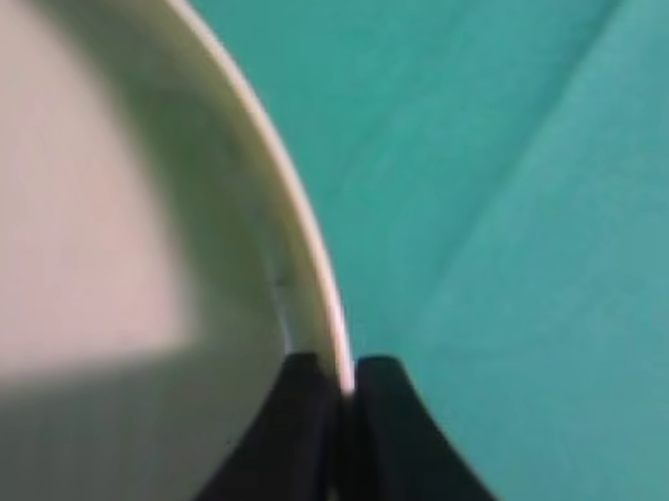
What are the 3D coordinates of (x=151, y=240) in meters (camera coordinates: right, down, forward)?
(-0.029, -0.002, 0.136)

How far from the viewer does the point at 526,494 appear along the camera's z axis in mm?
219

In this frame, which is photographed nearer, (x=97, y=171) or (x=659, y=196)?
(x=97, y=171)

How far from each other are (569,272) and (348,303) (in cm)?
5.8

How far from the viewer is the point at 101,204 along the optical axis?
5.29 inches

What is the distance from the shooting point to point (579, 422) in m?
0.22

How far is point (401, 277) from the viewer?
21.4 cm

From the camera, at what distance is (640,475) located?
0.728 feet

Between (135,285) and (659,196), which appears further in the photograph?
(659,196)

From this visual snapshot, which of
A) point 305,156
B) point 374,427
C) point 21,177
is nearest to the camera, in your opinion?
point 374,427

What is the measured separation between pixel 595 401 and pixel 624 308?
25 millimetres

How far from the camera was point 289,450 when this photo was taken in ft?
0.30

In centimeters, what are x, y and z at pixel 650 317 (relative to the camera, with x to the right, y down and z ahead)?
(8.1, 1.7, 22.1)

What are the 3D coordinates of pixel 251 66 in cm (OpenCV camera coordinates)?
(-2.1, -4.6, 20.8)

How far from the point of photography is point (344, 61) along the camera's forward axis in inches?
8.27

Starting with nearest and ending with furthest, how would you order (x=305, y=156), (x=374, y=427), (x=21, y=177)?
(x=374, y=427)
(x=21, y=177)
(x=305, y=156)

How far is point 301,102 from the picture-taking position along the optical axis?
0.21 m

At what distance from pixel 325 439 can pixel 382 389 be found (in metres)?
0.01

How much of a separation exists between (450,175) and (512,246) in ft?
0.08

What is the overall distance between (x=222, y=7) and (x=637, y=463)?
156mm

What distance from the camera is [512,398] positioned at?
0.716 ft

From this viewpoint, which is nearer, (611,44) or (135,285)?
(135,285)

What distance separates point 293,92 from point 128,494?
0.354 feet
